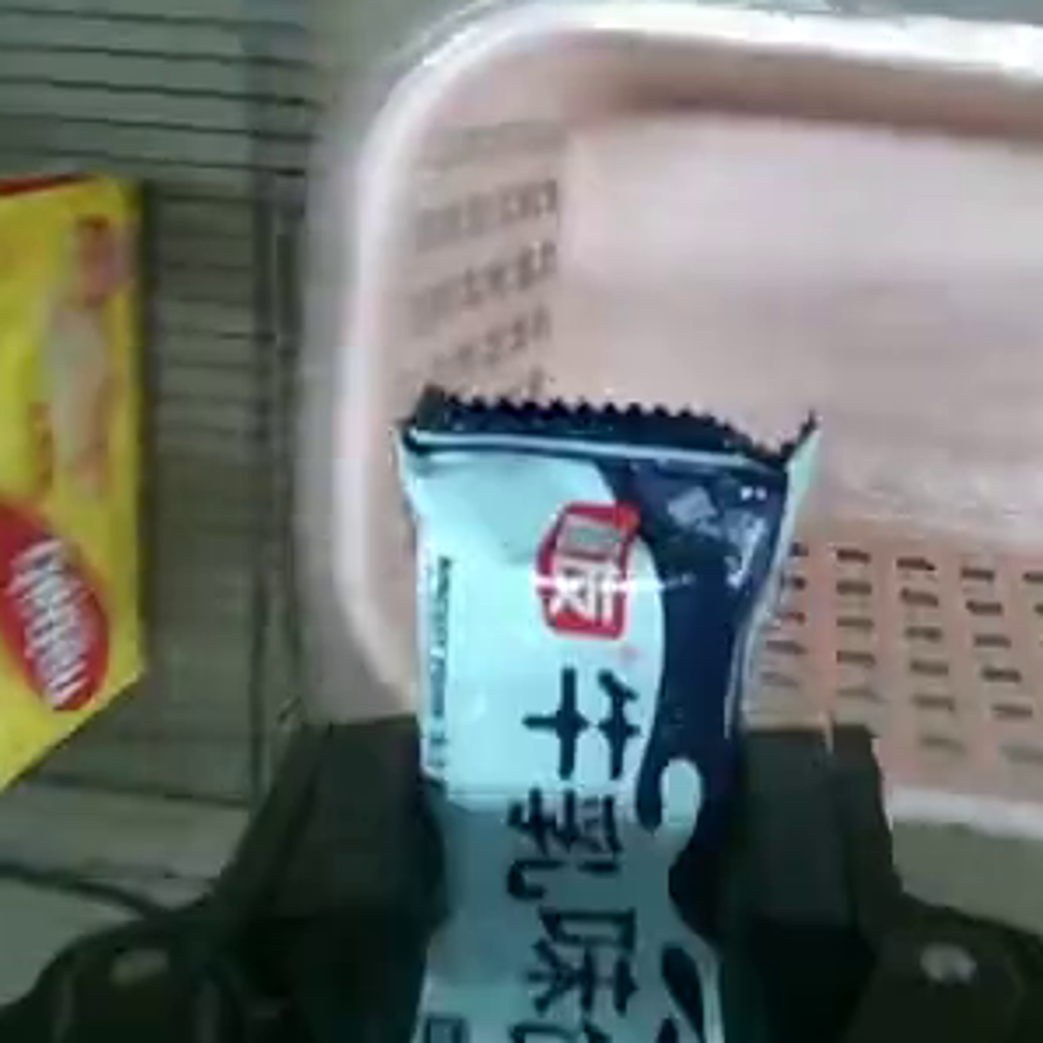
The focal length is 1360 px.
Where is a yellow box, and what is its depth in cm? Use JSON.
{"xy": [8, 474], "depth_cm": 44.6}
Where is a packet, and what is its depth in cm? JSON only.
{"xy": [589, 719], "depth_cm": 11.9}
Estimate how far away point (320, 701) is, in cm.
53.4
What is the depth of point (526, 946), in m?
0.122
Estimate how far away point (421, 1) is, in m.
0.479
